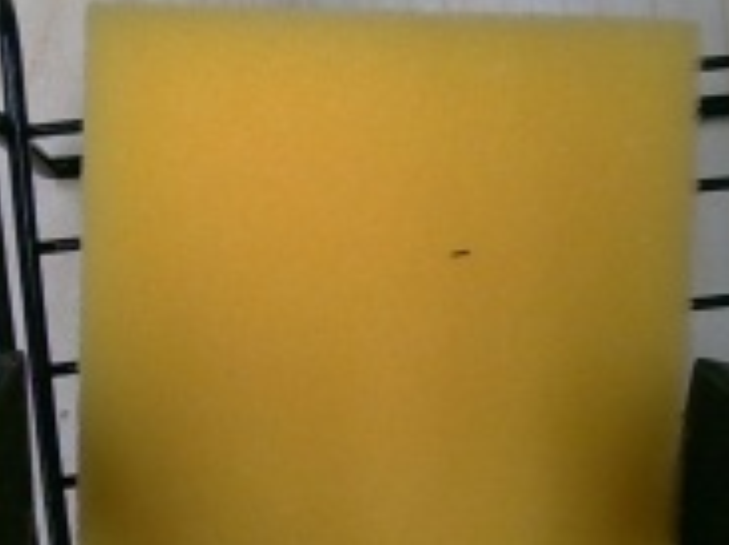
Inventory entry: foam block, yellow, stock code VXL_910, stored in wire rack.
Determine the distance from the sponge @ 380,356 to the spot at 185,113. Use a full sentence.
Taking depth into account, the sponge @ 380,356 and the spot at 185,113 are 0.034 m apart.

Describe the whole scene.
A big yellow block with a soft, foam-like look fills most of the view, with one small dark mark on its face. Black wire bars stick out on both sides of it against a pale surface. Dark shapes that look like gripper fingers show at the lower left and right edges.

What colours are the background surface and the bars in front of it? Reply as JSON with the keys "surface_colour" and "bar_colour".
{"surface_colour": "pale greyish white", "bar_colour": "black"}

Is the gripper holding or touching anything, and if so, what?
It appears to have a large yellow, foam-like block between its dark fingers, though whether it is gripping it firmly isn't clear.

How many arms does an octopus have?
An octopus has eight arms.

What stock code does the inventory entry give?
The stock code is VXL_910.

